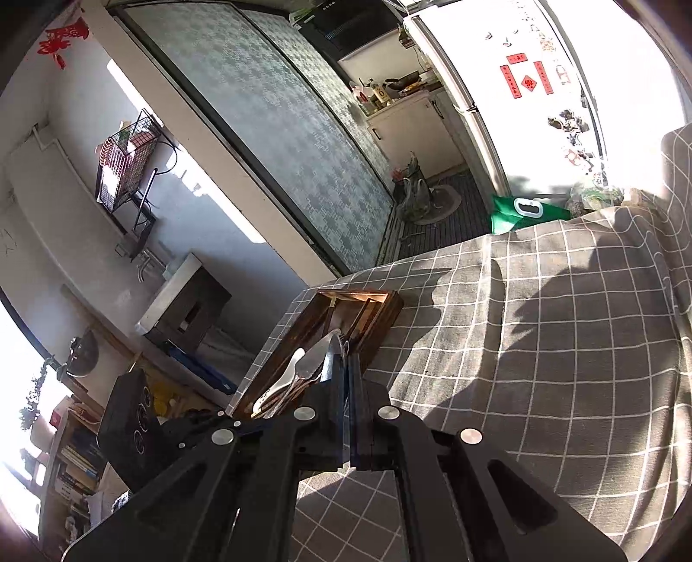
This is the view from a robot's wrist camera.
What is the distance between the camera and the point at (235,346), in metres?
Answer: 1.26
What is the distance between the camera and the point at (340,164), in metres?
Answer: 1.36
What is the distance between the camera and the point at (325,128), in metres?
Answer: 1.34
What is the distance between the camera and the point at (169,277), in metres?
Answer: 0.89
